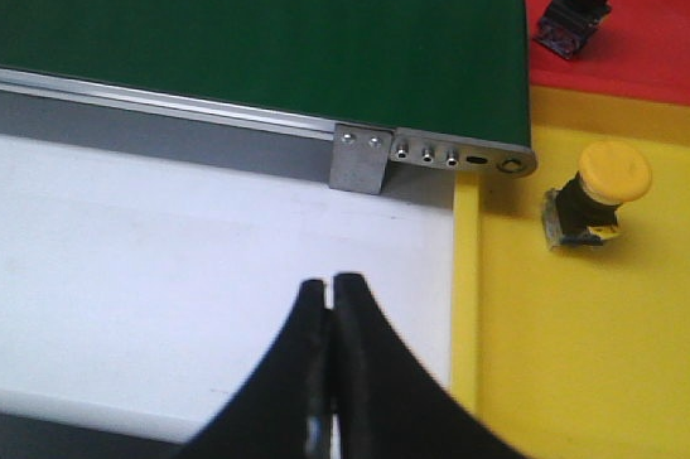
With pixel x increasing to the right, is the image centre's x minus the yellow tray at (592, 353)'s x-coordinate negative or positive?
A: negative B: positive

A

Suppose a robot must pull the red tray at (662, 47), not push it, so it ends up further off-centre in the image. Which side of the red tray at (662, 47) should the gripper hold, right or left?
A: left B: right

B

